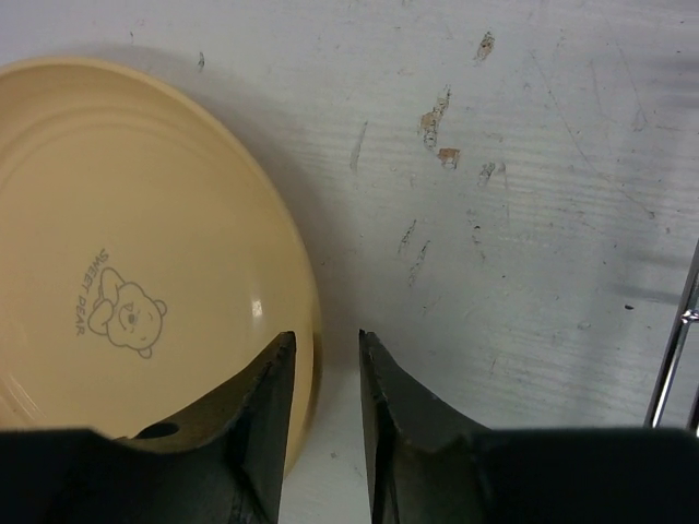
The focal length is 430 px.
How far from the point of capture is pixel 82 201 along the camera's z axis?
7.22 inches

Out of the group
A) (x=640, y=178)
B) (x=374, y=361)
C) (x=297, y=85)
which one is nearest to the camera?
(x=374, y=361)

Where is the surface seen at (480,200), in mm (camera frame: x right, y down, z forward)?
(44, -23, 152)

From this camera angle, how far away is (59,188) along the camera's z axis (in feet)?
0.606

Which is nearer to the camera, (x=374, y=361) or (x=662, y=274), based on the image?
(x=374, y=361)

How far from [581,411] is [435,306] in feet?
0.217

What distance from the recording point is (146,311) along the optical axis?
0.187 metres

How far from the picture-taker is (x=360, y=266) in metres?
0.166

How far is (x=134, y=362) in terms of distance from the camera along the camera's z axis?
0.632 ft

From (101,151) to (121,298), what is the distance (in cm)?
6.4

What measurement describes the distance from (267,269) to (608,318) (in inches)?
5.02

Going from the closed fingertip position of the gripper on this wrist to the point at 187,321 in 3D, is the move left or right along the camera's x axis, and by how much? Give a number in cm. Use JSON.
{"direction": "left", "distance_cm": 6.5}

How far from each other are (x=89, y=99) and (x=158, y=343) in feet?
0.344

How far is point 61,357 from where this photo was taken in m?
0.201

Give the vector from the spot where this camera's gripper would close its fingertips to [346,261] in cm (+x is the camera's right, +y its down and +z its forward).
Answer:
(0.4, -2.6, 1.9)

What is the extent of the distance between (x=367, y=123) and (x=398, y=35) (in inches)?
1.25

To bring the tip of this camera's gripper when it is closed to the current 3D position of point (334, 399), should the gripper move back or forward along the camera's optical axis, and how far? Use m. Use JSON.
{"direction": "forward", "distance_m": 0.030}

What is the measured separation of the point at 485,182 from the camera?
151 millimetres

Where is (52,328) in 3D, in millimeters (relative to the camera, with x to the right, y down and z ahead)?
(-143, 30, 199)

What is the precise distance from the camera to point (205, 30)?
0.164 m

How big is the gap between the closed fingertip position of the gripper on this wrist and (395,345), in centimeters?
3.2

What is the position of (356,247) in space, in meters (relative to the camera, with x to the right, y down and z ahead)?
(0.000, -0.007, 0.165)

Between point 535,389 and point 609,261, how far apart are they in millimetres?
54

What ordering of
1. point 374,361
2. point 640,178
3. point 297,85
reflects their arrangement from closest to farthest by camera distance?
point 374,361 → point 640,178 → point 297,85

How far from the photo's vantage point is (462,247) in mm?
156
